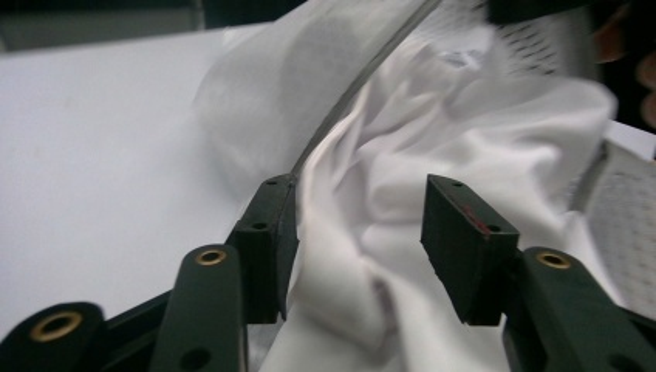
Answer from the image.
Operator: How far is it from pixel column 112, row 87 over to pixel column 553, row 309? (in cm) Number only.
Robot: 35.4
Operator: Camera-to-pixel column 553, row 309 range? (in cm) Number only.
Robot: 5.4
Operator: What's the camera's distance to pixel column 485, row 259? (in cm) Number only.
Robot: 7.1
